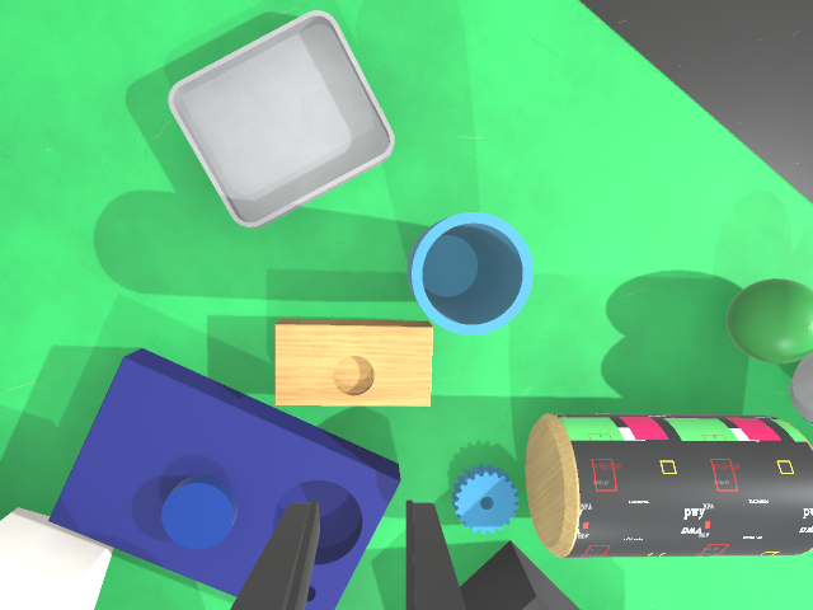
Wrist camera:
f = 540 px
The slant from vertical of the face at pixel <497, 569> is 0°.
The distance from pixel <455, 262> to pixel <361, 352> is 6.5 centimetres.
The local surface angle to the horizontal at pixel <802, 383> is 90°.
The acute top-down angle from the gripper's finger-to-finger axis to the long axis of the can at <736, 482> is 2°.
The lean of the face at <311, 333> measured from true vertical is 90°.
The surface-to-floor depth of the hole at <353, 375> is 0.4 centimetres.
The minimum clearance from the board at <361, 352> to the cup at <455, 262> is 0.9 centimetres.
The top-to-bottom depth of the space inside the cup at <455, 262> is 6.7 centimetres.
